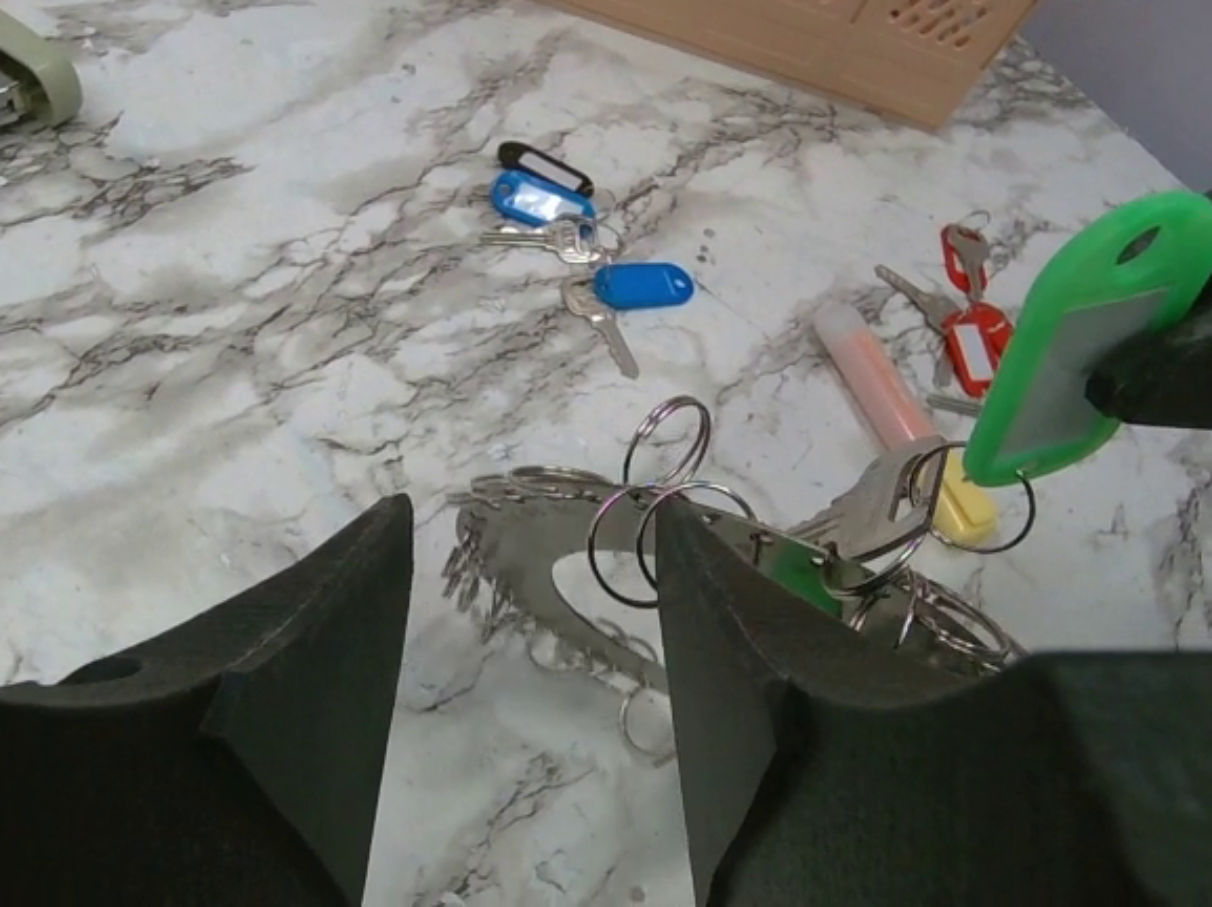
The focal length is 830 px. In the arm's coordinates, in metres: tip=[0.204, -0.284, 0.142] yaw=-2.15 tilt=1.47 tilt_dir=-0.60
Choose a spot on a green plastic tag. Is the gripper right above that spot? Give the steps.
Green plastic tag: pixel (1131, 276)
Where the gripper would land: (438, 702)
Offset right in the image ~ 0.047 m
Offset up in the image ~ -0.006 m, ignoring height (the point only appears above the landing spot because of the viewpoint)
Image right, in the arm's axes = (cos(yaw), sin(yaw)) = (cos(-2.15), sin(-2.15)) = (-0.547, -0.837)
Image up, in the arm's axes = (-sin(yaw), cos(yaw)) = (0.837, -0.547)
Move = offset right * image right + offset up * image up = 0.047 * (-0.547, -0.837) + (-0.006) * (0.837, -0.547) = (-0.031, -0.036) m
Target = tip + move = (0.204, -0.284) + (-0.031, -0.036) = (0.173, -0.320) m
Length of the move = sqrt((-0.031)**2 + (-0.036)**2) = 0.048 m
Lined up (within 0.02 m)? 0.048 >= 0.02, so no
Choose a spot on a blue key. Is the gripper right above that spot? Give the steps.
Blue key: pixel (627, 286)
Where the gripper would land: (438, 702)
Offset right in the image ~ 0.063 m
Offset up in the image ~ 0.176 m
Image right, in the arm's axes = (cos(yaw), sin(yaw)) = (cos(-2.15), sin(-2.15)) = (-0.547, -0.837)
Image up, in the arm's axes = (-sin(yaw), cos(yaw)) = (0.837, -0.547)
Move = offset right * image right + offset up * image up = 0.063 * (-0.547, -0.837) + 0.176 * (0.837, -0.547) = (0.113, -0.149) m
Target = tip + move = (0.204, -0.284) + (0.113, -0.149) = (0.317, -0.433) m
Length of the move = sqrt(0.113**2 + (-0.149)**2) = 0.187 m
Lined up (within 0.02 m)? 0.187 >= 0.02, so no
